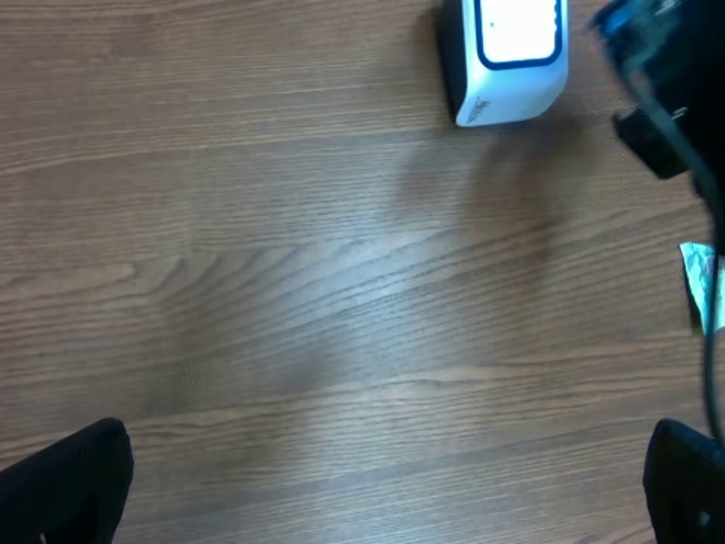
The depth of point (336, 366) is 16 inches.
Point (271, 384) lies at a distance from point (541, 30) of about 14 inches.
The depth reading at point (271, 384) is 16 inches.
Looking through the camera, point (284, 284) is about 16 inches away.
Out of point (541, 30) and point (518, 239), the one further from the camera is point (518, 239).
